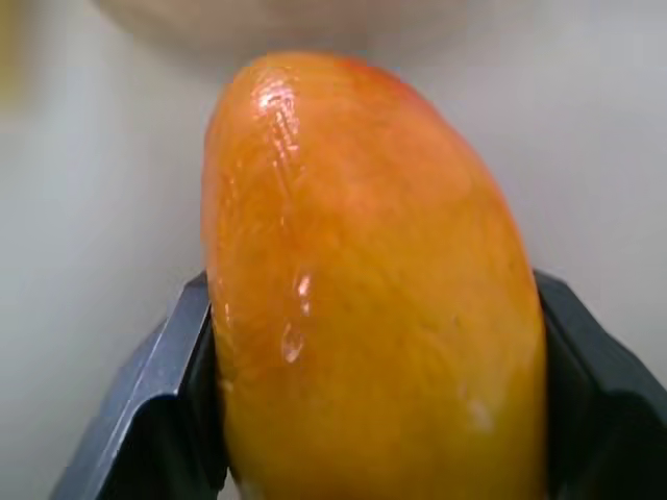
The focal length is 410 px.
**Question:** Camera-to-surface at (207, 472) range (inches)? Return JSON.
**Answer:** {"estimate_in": 2.5}

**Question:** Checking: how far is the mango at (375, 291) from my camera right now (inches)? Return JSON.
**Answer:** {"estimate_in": 2.2}

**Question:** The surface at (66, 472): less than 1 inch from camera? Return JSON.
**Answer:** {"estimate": false}

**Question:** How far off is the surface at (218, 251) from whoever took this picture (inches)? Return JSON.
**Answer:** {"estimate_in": 2.5}

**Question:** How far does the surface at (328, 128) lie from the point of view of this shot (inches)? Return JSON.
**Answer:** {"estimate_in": 2.4}

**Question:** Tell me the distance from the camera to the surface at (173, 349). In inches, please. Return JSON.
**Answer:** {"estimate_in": 2.4}

